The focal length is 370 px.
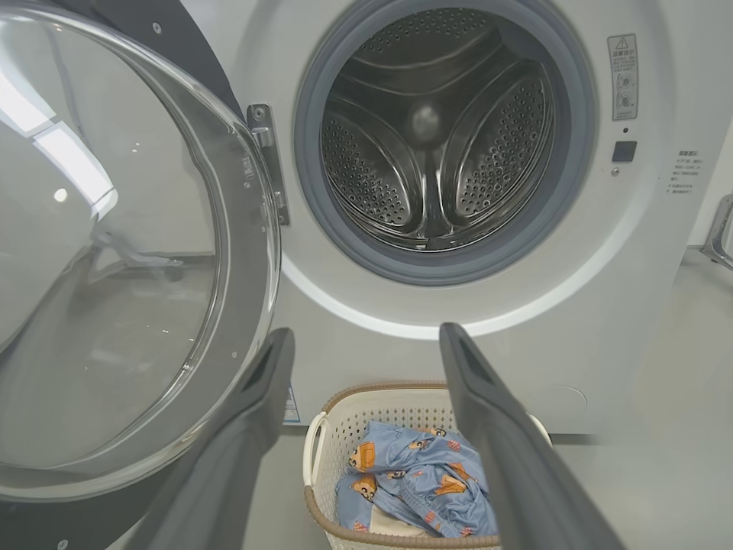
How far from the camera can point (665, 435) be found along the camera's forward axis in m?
0.635

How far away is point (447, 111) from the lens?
718 millimetres

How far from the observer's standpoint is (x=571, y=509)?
0.197ft

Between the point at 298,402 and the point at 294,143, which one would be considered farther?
the point at 298,402

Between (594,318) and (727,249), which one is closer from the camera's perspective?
(594,318)

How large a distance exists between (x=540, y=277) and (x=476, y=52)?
1.342 ft

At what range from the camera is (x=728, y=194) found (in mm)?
1045

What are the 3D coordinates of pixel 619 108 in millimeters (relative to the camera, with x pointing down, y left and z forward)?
(-176, -267, 404)

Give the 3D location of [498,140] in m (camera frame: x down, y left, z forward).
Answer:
(-0.257, -0.252, 0.739)

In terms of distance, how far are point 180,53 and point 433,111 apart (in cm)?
50.9

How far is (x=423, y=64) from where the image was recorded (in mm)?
662

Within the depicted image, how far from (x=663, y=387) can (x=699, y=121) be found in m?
0.568

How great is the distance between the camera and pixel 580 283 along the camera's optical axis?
48.7 cm

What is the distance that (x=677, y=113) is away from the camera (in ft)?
1.274

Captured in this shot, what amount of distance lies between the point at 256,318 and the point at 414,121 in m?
0.546

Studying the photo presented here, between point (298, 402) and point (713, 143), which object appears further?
point (298, 402)

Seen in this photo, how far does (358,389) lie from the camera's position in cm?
57.0
